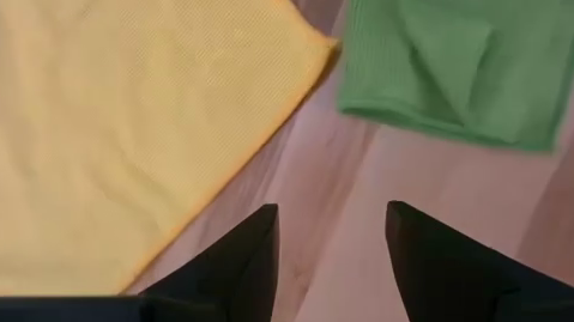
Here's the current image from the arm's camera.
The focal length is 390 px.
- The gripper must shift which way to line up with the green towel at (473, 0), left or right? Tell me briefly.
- Right.
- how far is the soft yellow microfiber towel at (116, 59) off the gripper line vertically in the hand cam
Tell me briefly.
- Jog 0.027 m up.
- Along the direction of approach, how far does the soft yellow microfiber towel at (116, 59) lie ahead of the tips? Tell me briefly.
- Still 0.154 m.
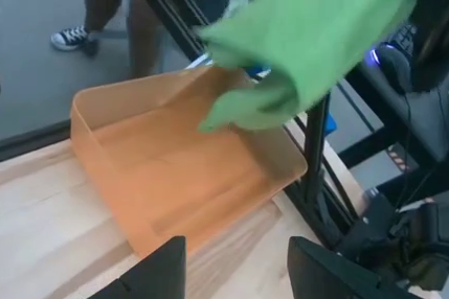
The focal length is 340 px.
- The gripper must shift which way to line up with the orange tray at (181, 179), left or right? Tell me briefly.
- Left.
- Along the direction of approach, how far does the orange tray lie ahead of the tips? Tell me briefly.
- Still 0.304 m.
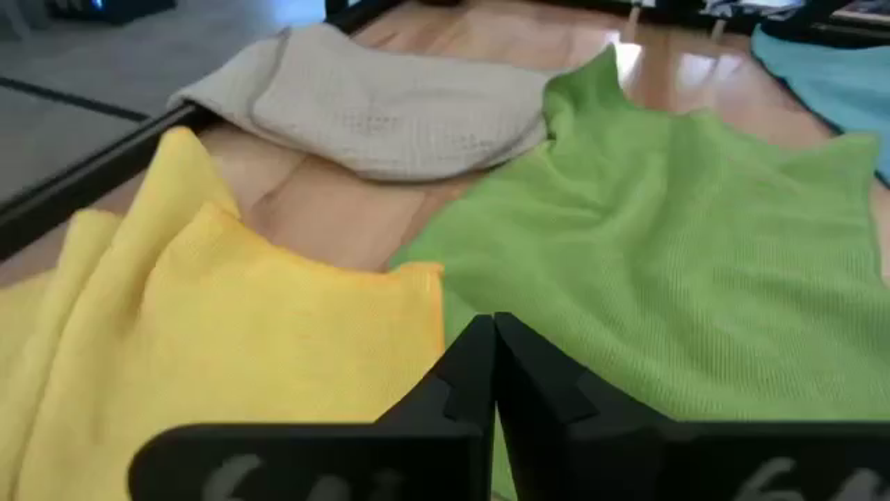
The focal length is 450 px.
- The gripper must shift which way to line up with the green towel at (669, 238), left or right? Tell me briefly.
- Right.
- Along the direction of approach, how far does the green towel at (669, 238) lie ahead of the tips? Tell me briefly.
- Still 0.183 m.
